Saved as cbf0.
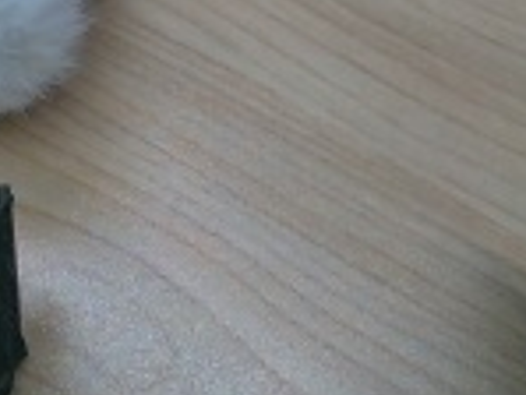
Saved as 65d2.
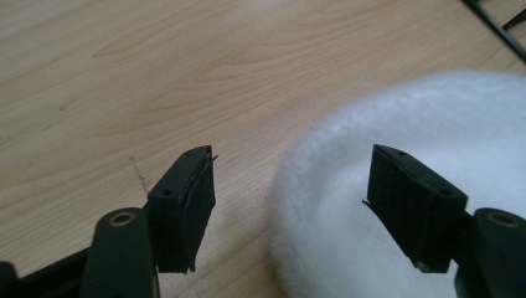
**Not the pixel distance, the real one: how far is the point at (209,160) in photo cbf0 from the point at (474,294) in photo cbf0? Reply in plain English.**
They're about 4.3 cm apart.

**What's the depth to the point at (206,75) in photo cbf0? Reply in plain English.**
Estimated at 12.6 cm.

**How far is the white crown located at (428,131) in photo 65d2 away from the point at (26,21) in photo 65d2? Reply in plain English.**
It's about 28.8 cm.

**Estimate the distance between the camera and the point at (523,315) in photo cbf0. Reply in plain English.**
Somewhere near 10.9 cm.

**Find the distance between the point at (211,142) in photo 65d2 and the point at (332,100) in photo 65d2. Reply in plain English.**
They're about 8.3 cm apart.

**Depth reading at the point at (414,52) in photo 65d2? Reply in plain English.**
The point at (414,52) in photo 65d2 sits about 19.3 cm away.

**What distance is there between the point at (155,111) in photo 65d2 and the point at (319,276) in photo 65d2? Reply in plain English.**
I'd say 13.7 cm.

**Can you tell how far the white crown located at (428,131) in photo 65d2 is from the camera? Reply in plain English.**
It's roughly 17.3 cm from the lens.

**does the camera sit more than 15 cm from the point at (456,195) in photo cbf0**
no

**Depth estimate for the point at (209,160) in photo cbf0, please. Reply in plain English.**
Maybe 11.8 cm.

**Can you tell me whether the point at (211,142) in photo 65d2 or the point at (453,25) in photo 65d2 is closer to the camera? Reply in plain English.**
The point at (211,142) in photo 65d2 is nearer.

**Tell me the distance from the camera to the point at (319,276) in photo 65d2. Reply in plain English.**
I'd estimate 14.0 cm.

